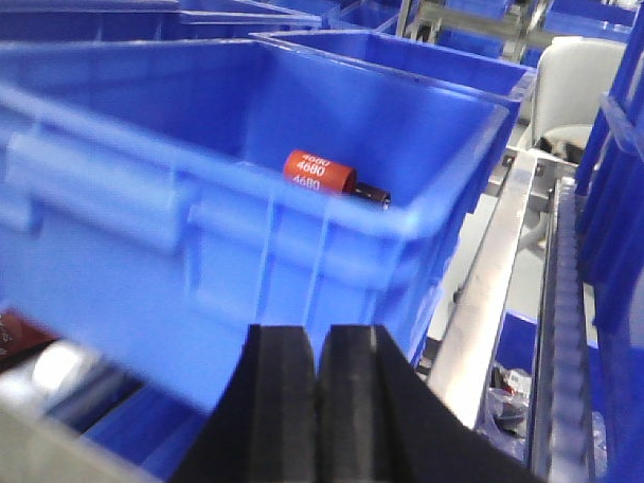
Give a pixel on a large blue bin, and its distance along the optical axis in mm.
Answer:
(233, 207), 234 mm

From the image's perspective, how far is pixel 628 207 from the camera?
1.625 ft

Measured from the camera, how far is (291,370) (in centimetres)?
9.6

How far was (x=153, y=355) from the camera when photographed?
1.009ft

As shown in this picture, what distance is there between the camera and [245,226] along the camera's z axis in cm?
23.6

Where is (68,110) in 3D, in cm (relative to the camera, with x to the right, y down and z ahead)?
(-12.6, -6.5, 25.8)

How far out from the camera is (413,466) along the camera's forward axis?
0.07 m

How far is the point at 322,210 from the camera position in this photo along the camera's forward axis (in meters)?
0.22

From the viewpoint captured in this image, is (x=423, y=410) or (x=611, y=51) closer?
(x=423, y=410)

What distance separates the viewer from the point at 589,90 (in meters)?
1.35

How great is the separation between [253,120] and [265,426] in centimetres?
60.0

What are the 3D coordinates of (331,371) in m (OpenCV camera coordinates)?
(0.002, 0.024, 0.098)

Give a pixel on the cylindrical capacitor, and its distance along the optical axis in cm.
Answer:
[319,172], 55.3 cm

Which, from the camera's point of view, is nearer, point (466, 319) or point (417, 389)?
point (417, 389)

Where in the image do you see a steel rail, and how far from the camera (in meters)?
(486, 291), 0.493 meters

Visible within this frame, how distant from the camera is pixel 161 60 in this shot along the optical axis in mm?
487

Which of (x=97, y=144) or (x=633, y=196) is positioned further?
(x=633, y=196)

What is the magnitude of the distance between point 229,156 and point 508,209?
35.5 centimetres

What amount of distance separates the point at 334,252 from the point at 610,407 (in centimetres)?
28.2
